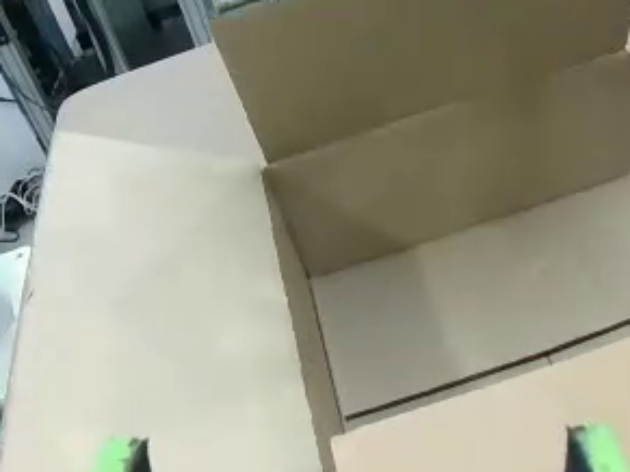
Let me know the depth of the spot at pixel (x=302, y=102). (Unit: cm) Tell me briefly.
Measured from the camera, the spot at pixel (x=302, y=102) is 47.4 cm away.

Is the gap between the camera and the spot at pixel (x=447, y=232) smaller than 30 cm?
No

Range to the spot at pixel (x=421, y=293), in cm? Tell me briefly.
The spot at pixel (x=421, y=293) appears at a camera distance of 54.5 cm.

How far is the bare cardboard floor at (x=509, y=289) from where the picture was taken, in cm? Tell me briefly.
The camera sees the bare cardboard floor at (x=509, y=289) at a depth of 52.0 cm.

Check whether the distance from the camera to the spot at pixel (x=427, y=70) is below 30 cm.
No

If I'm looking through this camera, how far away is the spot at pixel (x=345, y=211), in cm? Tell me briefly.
The distance from the camera to the spot at pixel (x=345, y=211) is 54.5 cm.

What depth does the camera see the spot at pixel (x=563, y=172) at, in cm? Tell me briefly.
The spot at pixel (x=563, y=172) appears at a camera distance of 55.2 cm.

